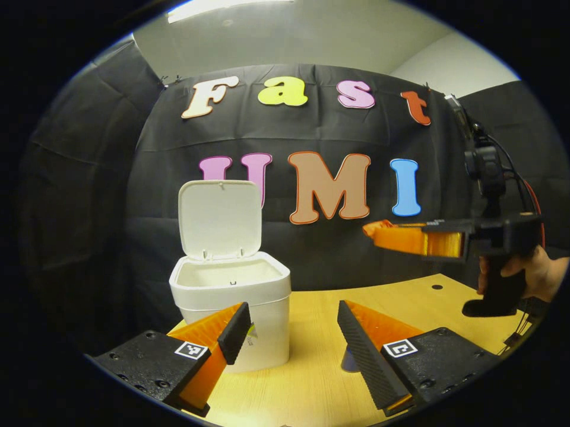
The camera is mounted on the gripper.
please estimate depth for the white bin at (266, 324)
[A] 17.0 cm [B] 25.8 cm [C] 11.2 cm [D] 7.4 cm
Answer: B
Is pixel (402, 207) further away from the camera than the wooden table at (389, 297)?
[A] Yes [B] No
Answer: A
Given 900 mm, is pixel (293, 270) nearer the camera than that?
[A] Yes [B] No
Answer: A
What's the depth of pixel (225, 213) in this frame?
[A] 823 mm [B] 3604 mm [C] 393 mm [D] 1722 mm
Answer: C
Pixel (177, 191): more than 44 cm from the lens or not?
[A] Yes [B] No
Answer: A
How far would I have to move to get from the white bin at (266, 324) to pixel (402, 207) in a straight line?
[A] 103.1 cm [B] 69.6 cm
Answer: B
